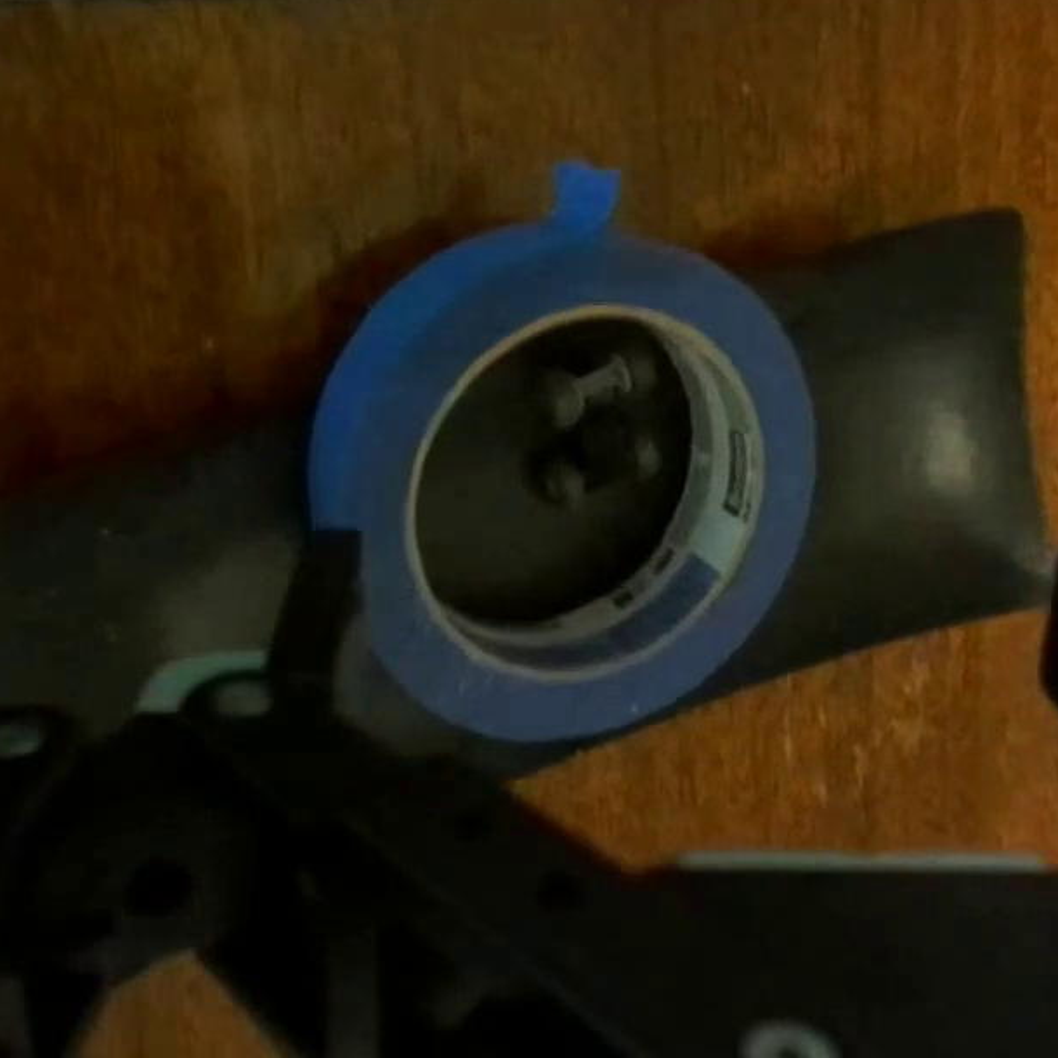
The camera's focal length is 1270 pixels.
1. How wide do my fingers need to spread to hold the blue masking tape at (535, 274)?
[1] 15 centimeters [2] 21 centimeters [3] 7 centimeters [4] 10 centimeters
4
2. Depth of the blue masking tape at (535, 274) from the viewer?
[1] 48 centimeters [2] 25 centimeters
2
